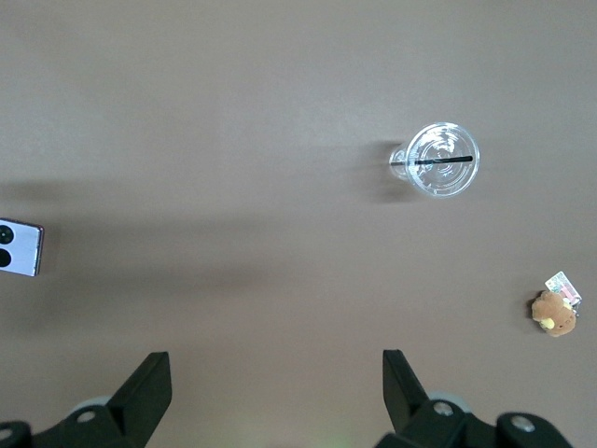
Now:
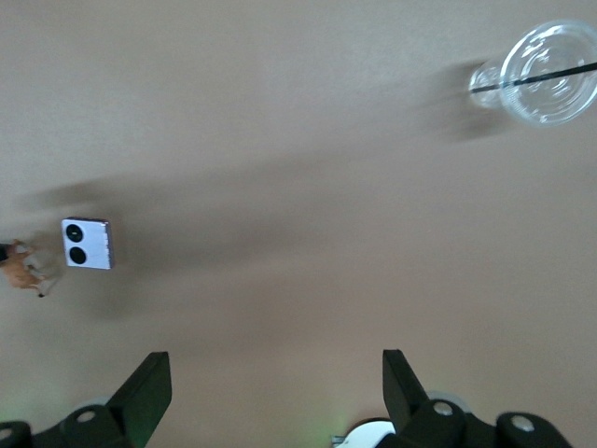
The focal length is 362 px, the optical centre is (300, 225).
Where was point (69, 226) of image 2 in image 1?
[1, 226]
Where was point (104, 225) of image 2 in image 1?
[38, 231]
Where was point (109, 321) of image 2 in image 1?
[18, 332]
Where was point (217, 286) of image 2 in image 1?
[144, 306]
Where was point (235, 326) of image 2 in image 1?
[155, 349]
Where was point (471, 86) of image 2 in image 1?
[390, 160]
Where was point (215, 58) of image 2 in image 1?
[181, 98]
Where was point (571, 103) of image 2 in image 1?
[454, 183]
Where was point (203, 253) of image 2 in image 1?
[136, 271]
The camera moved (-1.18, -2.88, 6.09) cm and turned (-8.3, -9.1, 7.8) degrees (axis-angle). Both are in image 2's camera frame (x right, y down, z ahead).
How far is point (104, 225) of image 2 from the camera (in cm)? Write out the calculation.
In image 1: (38, 231)
Lens distortion: small
With the camera's turn undone = (38, 231) rotated by (8.3, 9.1, -7.8) degrees = (116, 209)
Parallax in y = 209 - 225 = -16 px
Pixels from centre = 209 - 225 = -16 px
Depth = (focal length * move down - pixels from centre * move ahead) / parallax = (362 * (-2.88) - (-16) * 6.09) / (-16) = (-1042.56 - (-97.44)) / (-16) = -945.12 / (-16) = 59.1 cm
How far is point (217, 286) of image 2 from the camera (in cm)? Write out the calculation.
In image 1: (144, 306)
Lens distortion: small
With the camera's turn undone = (144, 306) rotated by (8.3, 9.1, -7.8) degrees = (219, 265)
Parallax in y = 265 - 286 = -21 px
Pixels from centre = 265 - 225 = 40 px
Depth = (focal length * move down - pixels from centre * move ahead) / parallax = (362 * (-2.88) - 40 * 6.09) / (-21) = (-1042.56 - 243.6) / (-21) = -1286.16 / (-21) = 61.2 cm
